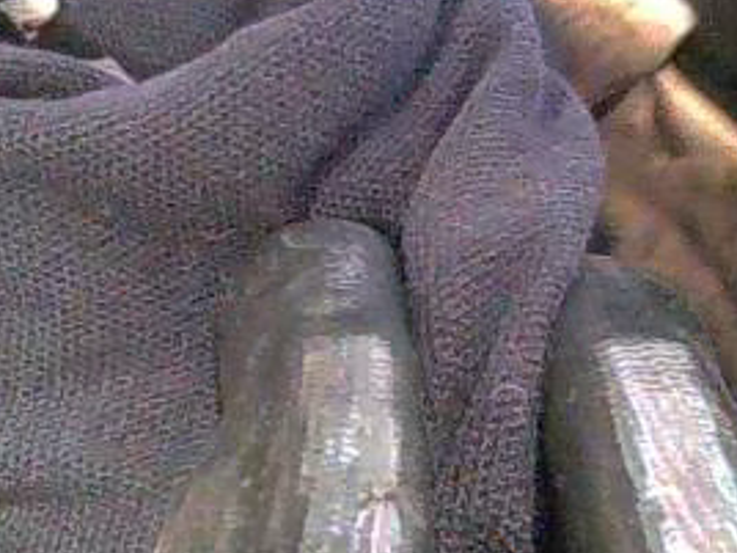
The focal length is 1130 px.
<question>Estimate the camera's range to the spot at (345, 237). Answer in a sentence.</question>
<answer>The spot at (345, 237) has a depth from the camera of 9.5 cm.</answer>
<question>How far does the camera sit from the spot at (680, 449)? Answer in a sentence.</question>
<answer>Along the camera's viewing axis, the spot at (680, 449) is 6.5 cm out.</answer>
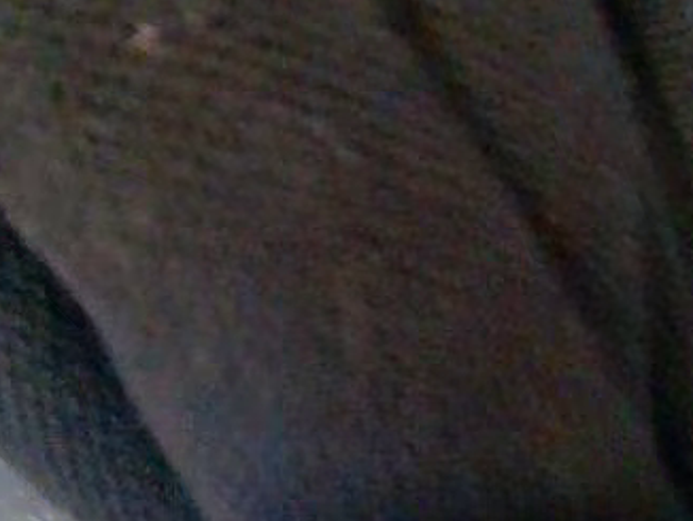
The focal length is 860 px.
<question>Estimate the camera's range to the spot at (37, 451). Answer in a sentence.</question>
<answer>The spot at (37, 451) has a depth from the camera of 5.8 cm.</answer>
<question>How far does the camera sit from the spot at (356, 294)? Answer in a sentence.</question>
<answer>Along the camera's viewing axis, the spot at (356, 294) is 5.2 cm out.</answer>
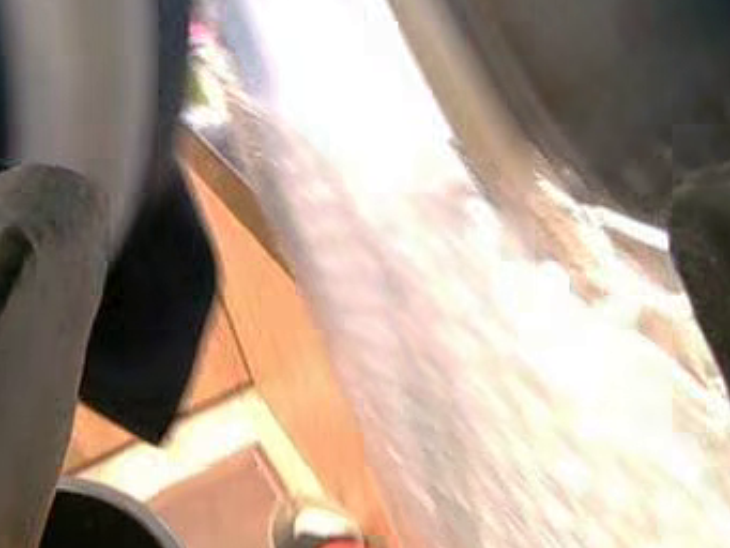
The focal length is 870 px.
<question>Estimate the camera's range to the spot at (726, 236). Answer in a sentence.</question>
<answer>The spot at (726, 236) has a depth from the camera of 9.2 cm.</answer>
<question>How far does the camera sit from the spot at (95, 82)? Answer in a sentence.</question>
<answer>Along the camera's viewing axis, the spot at (95, 82) is 21.5 cm out.</answer>
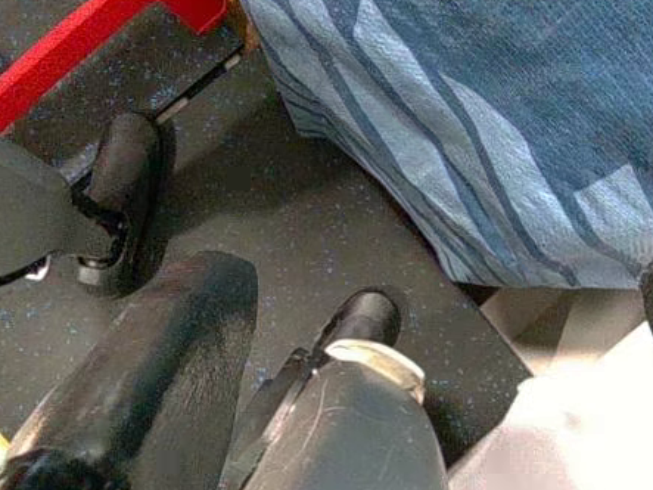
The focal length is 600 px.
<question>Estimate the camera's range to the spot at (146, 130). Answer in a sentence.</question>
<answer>The spot at (146, 130) has a depth from the camera of 65.6 cm.</answer>
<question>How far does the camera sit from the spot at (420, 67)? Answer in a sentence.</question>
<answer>Along the camera's viewing axis, the spot at (420, 67) is 28.5 cm out.</answer>
